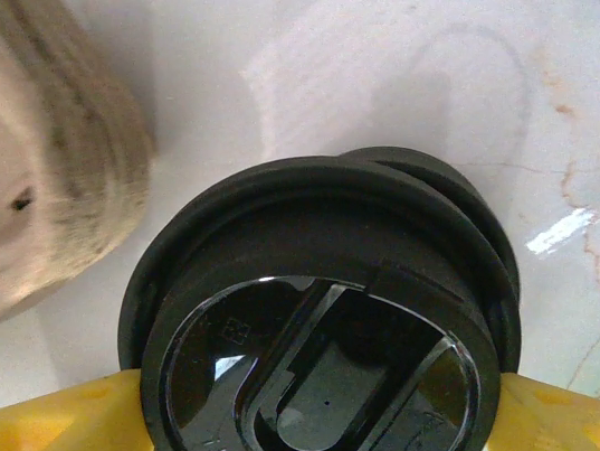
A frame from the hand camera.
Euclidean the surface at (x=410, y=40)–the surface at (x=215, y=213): 4.2 in
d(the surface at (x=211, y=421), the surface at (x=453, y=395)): 1.9 in
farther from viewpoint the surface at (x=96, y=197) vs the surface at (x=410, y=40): The surface at (x=410, y=40)
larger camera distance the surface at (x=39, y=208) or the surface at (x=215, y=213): The surface at (x=39, y=208)
